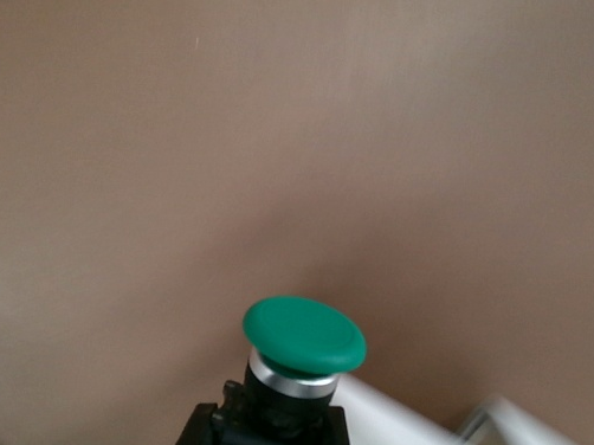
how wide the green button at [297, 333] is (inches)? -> 1.6 inches
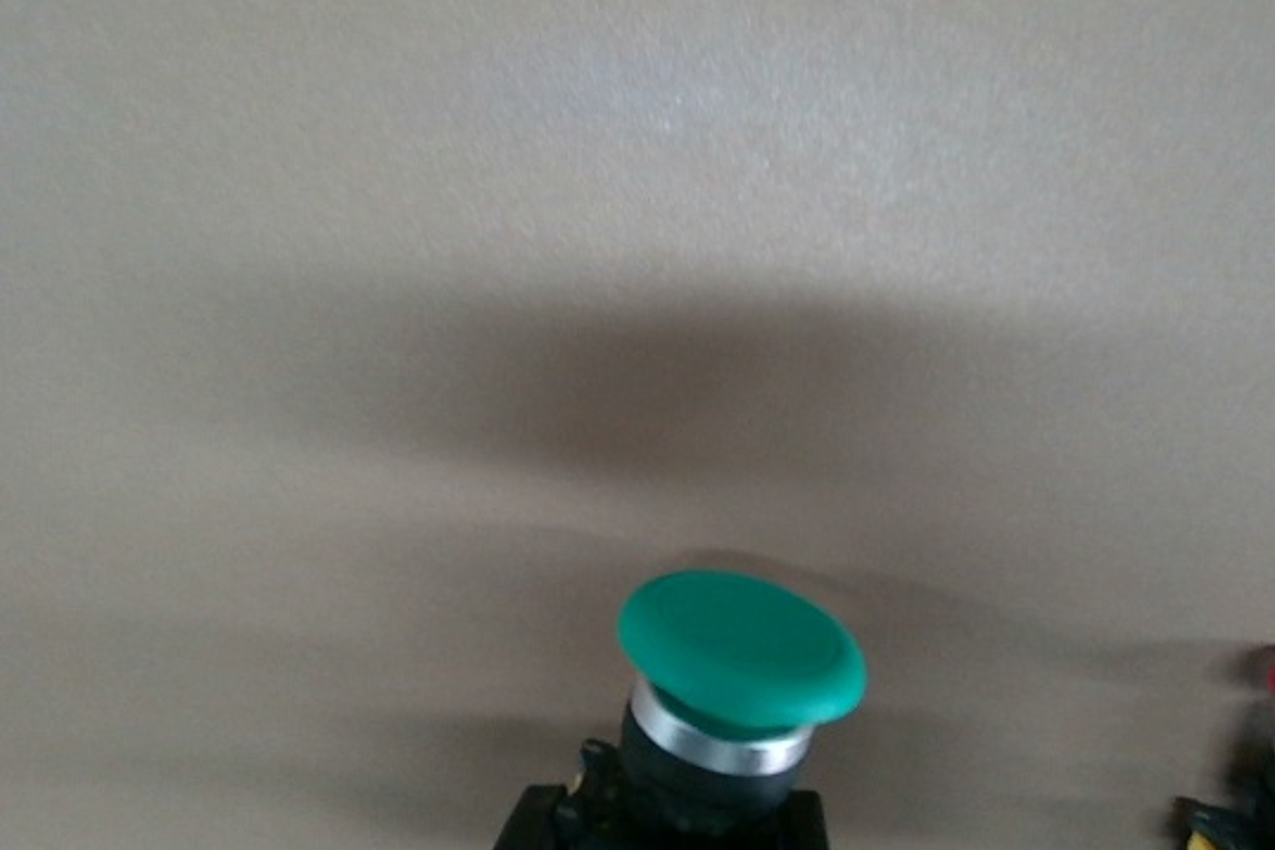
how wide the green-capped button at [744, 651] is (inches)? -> 1.5 inches
